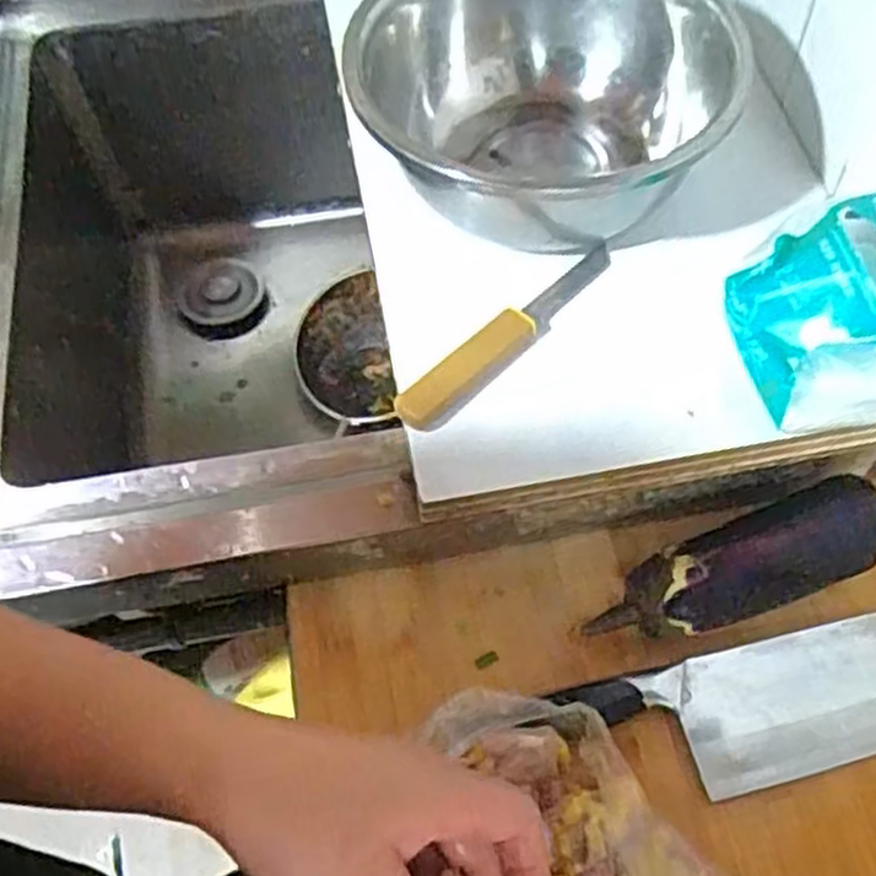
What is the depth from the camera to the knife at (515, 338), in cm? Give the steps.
Edge pixels: (401, 424), (609, 258)
True size across the line of sight ≈ 15.7 cm
Size in pixels = √((609 − 401)² + (424 − 258)²) = 266 px
Focal length ≈ 890 px
Distance = focal length × true size / size in pixels = 890 × 15.7 / 266 = 52.5 cm
